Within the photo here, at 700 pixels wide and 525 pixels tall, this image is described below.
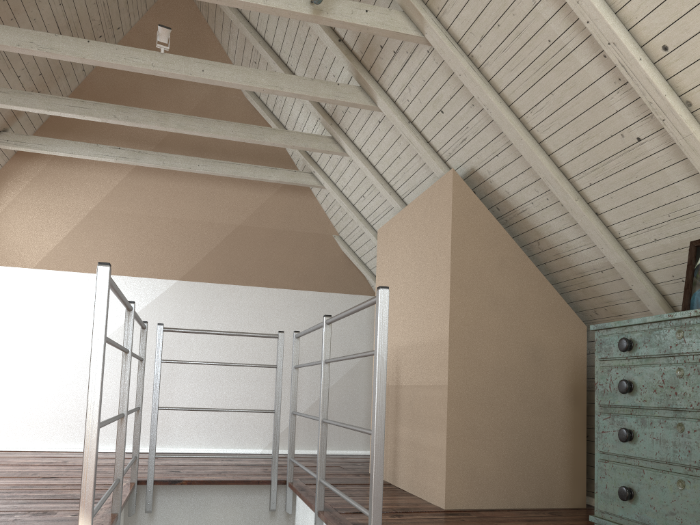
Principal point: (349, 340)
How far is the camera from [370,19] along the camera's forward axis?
7.45ft

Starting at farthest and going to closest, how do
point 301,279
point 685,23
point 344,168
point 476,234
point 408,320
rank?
point 301,279 > point 344,168 > point 408,320 > point 476,234 > point 685,23

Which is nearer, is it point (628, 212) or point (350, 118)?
point (628, 212)

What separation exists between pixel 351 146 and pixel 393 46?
2.90ft

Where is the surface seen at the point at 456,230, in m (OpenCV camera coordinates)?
(0.49, -0.51, 2.75)

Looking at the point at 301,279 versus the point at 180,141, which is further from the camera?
the point at 301,279

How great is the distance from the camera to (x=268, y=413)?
4673 mm

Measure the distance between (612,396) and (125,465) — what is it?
2.86m

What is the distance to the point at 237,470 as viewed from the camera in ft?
11.9

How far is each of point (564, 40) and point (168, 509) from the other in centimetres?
303

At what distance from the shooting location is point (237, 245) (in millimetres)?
4512

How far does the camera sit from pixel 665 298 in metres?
2.44

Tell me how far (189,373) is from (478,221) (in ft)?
8.69

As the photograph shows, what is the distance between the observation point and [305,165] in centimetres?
416

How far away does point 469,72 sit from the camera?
90.0 inches

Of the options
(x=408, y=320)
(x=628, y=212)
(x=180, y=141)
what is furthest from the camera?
(x=180, y=141)

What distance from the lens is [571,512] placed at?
269 centimetres

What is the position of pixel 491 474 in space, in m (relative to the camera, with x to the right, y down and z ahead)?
(0.63, 0.60, 2.70)

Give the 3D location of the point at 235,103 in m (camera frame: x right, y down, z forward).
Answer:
(-0.76, -1.57, 3.98)

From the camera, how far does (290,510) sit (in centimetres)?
324

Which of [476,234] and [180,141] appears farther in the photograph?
[180,141]

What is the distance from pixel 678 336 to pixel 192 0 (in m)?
3.36

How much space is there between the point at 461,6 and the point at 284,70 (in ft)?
4.81
